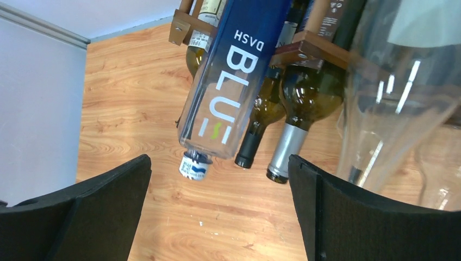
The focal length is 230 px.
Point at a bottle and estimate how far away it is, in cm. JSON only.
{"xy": [312, 86], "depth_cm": 24.9}
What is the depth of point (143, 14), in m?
0.61
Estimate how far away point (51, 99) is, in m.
0.71
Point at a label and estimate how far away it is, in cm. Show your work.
Position in the image: (192, 168)
Edge pixels: (180, 165), (205, 173)
Apparent size = √((205 - 180)² + (173 - 165)²) = 26 px
True size ≈ 2.9 cm
Depth = focal length · true size / apparent size = 230 · 2.9 / 26 = 25.7 cm
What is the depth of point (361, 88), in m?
0.17
